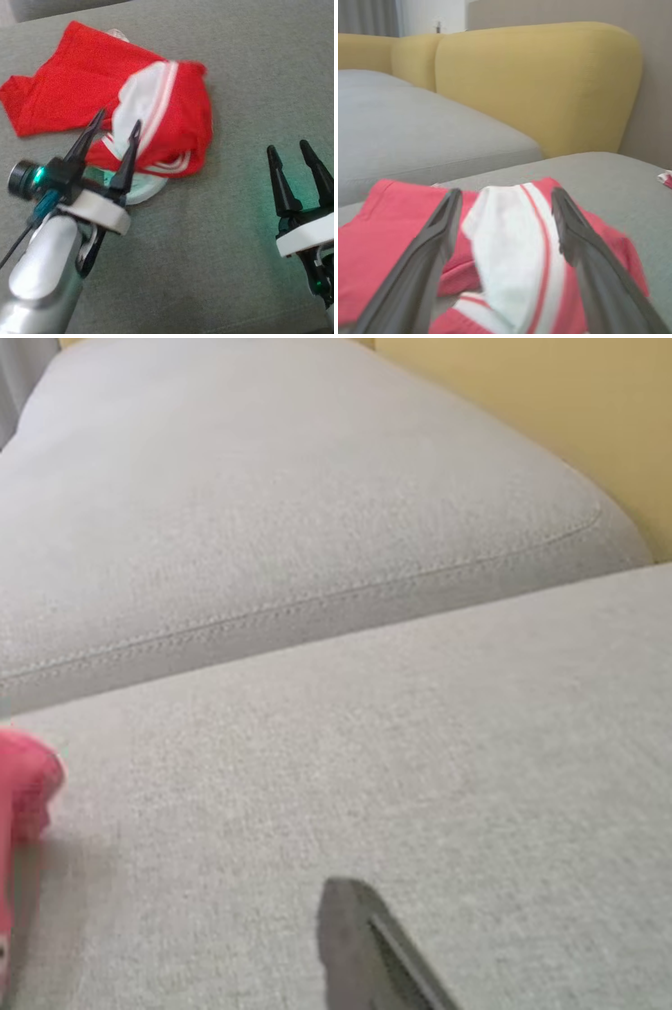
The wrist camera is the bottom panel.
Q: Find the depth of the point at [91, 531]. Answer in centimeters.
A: Somewhere near 66.1 centimetres.
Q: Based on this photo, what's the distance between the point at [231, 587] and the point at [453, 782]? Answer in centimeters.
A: About 32.7 centimetres.
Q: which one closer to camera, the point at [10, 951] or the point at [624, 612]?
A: Closer: the point at [10, 951]
